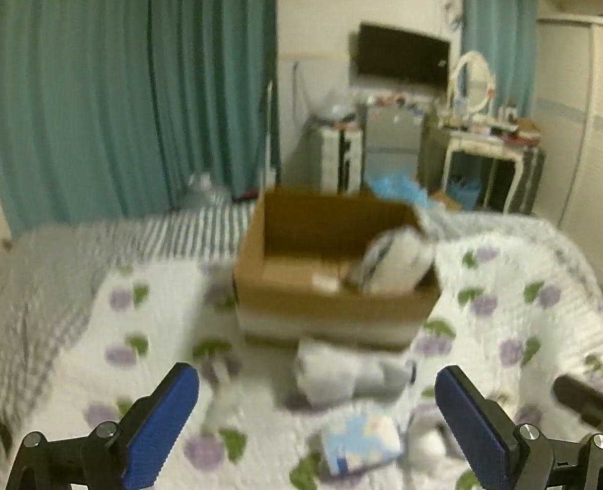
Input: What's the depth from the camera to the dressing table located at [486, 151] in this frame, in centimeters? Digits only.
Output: 183.0
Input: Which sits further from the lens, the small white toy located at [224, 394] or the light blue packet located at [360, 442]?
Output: small white toy
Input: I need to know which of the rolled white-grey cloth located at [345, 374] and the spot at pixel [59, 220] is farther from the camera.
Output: spot at pixel [59, 220]
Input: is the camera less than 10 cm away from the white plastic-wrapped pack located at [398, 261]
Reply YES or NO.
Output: NO
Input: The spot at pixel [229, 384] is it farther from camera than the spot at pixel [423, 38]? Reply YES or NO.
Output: NO
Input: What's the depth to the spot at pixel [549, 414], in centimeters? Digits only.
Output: 20.4
